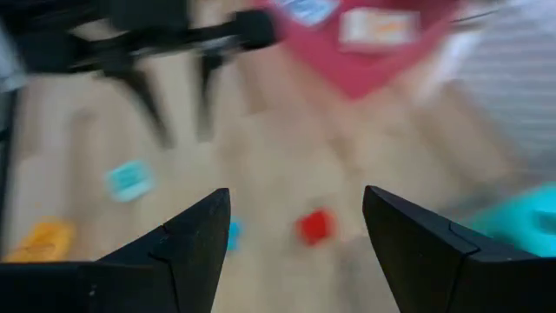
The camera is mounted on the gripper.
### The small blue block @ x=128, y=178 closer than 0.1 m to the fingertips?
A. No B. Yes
A.

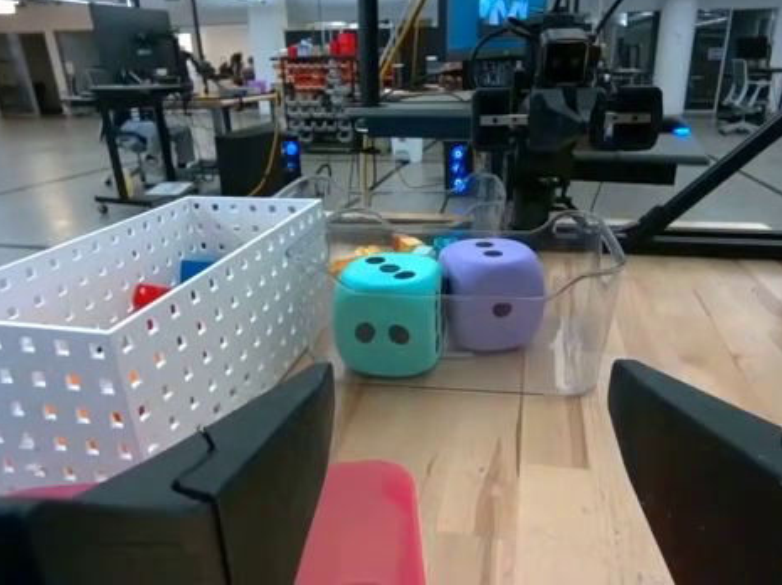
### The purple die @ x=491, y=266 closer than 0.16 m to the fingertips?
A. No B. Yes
A.

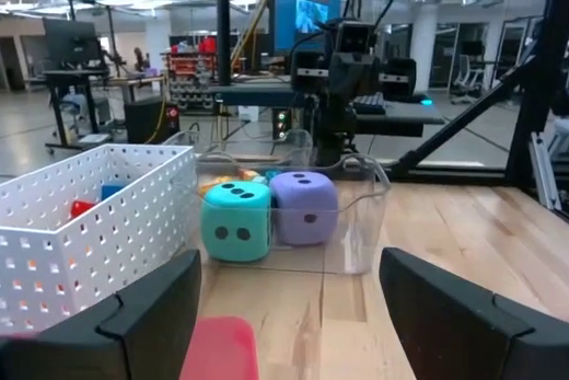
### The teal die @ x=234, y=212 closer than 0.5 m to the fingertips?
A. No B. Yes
B.

